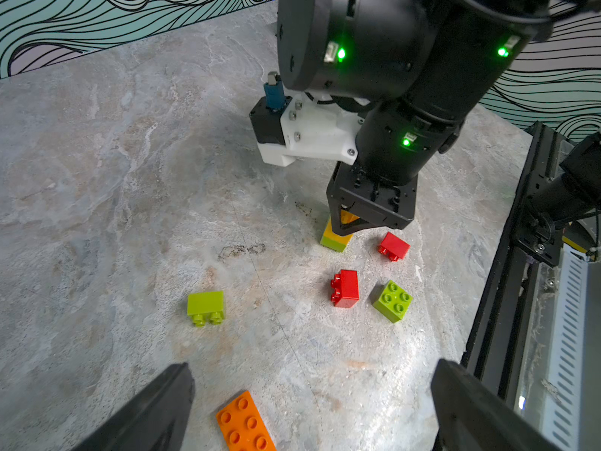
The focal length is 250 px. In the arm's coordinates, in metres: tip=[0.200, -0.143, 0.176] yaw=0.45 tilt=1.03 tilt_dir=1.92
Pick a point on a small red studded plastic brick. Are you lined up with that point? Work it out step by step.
Small red studded plastic brick: pixel (344, 284)
Going straight down, the gripper lands at: (282, 388)
Gap right in the image ≈ 0.062 m
Gap up in the image ≈ 0.091 m
Image right, in the arm's axes = (cos(yaw), sin(yaw)) = (cos(0.45), sin(0.45)) = (0.900, 0.435)
Image up, in the arm's axes = (-sin(yaw), cos(yaw)) = (-0.435, 0.900)
Move = gap right × image right + gap up × image up = 0.062 × (0.900, 0.435) + 0.091 × (-0.435, 0.900) = (0.016, 0.109) m
Target = tip + move = (0.200, -0.143) + (0.016, 0.109) = (0.216, -0.034) m
Distance to move = √(0.016² + 0.109²) = 0.110 m
Lined up (within 0.02 m)? 0.110 ≥ 0.02, so no
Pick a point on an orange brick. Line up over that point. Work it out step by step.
Orange brick: pixel (239, 420)
Going straight down, the gripper lands at: (282, 388)
Gap right in the image ≈ -0.036 m
Gap up in the image ≈ -0.022 m
Image right, in the arm's axes = (cos(yaw), sin(yaw)) = (cos(0.45), sin(0.45)) = (0.900, 0.435)
Image up, in the arm's axes = (-sin(yaw), cos(yaw)) = (-0.435, 0.900)
Move = gap right × image right + gap up × image up = -0.036 × (0.900, 0.435) + (-0.022) × (-0.435, 0.900) = (-0.023, -0.035) m
Target = tip + move = (0.200, -0.143) + (-0.023, -0.035) = (0.177, -0.178) m
Distance to move = √((-0.023)² + (-0.035)²) = 0.042 m
Already lined up (within 0.02 m)? 0.042 ≥ 0.02, so no
